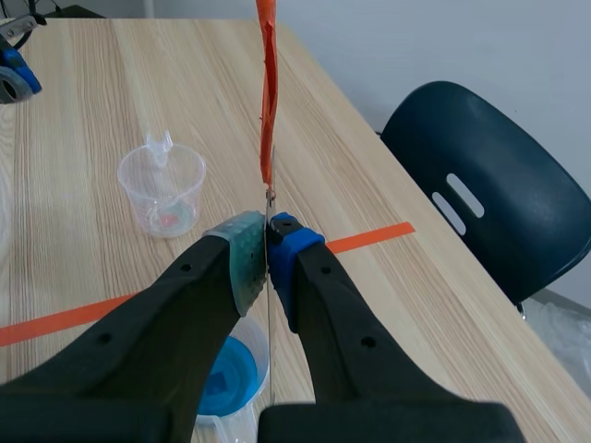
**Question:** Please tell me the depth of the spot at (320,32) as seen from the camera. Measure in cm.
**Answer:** 109.5

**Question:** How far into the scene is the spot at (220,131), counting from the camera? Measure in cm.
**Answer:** 59.7

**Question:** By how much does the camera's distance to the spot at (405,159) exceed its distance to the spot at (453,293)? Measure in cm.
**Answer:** 31.5

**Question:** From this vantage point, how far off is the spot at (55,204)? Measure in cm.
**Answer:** 45.2

